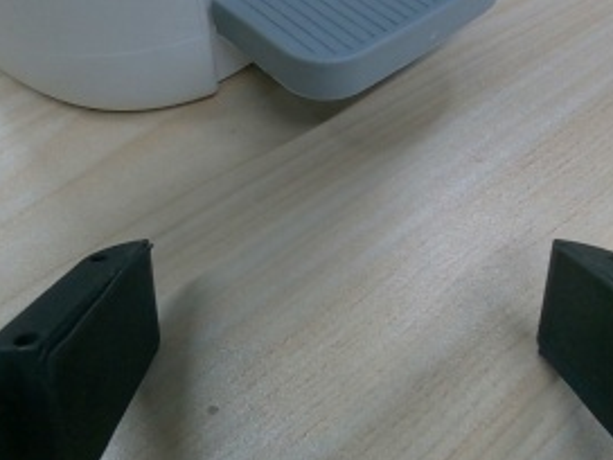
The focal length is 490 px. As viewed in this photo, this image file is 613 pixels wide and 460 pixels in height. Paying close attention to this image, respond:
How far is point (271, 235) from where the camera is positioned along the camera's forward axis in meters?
0.120

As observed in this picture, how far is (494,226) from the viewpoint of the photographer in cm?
12.2

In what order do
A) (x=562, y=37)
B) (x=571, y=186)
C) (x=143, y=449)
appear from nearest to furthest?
(x=143, y=449)
(x=571, y=186)
(x=562, y=37)

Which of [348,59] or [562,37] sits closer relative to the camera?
[348,59]

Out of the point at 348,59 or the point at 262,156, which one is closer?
the point at 348,59

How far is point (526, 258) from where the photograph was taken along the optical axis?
0.118 m

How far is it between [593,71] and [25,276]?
0.555ft

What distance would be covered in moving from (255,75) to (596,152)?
0.327 ft

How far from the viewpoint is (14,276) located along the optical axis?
0.113 meters

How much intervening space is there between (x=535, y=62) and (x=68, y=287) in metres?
0.146

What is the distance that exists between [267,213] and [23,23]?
7.3cm

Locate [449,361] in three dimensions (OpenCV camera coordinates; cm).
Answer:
(3.1, 2.9, 10.5)

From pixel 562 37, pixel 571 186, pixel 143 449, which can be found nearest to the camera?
pixel 143 449

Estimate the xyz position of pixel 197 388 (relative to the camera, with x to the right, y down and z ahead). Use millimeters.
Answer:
(-23, 33, 102)

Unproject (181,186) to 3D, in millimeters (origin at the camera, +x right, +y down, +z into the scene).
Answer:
(-32, -11, 127)

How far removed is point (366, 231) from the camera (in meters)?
0.121

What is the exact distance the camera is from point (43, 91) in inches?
5.38

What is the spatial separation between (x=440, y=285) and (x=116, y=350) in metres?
0.072

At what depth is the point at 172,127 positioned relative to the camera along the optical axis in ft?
0.448

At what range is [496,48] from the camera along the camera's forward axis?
15.4 cm

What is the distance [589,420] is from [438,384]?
3.1 cm

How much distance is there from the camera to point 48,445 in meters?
0.062

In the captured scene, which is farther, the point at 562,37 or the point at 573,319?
the point at 562,37
